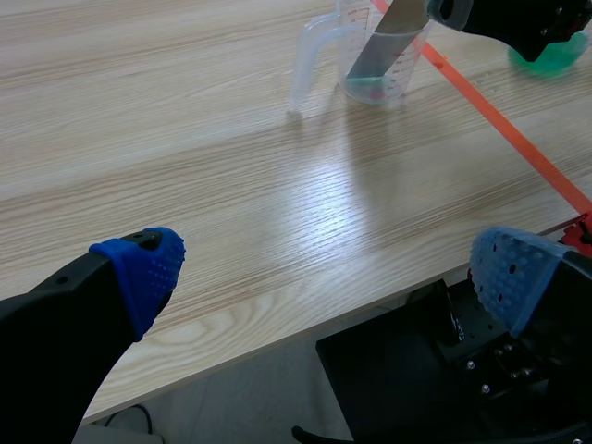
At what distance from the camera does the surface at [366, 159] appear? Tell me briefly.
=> 34.6 centimetres.
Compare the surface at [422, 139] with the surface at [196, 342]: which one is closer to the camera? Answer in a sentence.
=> I'd say the surface at [196, 342].
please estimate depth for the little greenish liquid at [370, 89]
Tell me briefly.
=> 36.5 centimetres, roughly.
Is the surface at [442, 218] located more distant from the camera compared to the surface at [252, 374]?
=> No
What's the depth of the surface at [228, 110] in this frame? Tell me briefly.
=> Roughly 37.7 centimetres.
